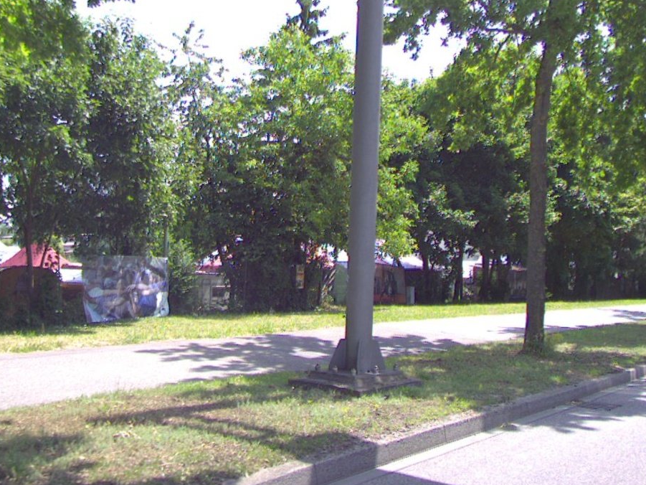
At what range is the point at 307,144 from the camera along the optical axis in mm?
27067

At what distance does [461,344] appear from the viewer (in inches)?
529

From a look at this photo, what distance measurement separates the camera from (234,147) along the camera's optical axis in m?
27.0

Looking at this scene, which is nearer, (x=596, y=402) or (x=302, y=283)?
(x=596, y=402)

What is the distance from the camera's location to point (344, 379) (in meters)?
8.34

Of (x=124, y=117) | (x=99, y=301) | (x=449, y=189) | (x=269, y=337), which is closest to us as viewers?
(x=269, y=337)

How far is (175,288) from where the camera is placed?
2051 cm

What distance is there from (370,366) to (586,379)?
3.15 metres

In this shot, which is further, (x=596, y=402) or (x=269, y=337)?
(x=269, y=337)

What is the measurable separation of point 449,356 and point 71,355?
5.75m

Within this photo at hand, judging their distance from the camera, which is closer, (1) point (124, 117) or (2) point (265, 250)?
(1) point (124, 117)

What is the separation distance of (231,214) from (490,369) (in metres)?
14.8

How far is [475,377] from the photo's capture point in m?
9.73

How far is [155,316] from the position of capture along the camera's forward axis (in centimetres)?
1922

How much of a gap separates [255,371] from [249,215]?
15.3 metres

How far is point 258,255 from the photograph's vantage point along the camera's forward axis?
75.4ft

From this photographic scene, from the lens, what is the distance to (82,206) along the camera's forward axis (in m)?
19.6

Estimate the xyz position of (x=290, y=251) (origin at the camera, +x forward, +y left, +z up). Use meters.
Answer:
(25.83, 1.21, -0.31)

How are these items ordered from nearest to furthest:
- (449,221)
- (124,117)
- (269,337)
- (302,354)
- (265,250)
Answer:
(302,354) → (269,337) → (124,117) → (265,250) → (449,221)

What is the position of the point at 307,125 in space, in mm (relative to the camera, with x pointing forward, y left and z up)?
(23142, 547, 3565)

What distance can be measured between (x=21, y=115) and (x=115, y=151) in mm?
2158

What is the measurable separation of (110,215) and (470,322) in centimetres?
951

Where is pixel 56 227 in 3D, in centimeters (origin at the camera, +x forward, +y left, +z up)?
(1732, 677, 40)
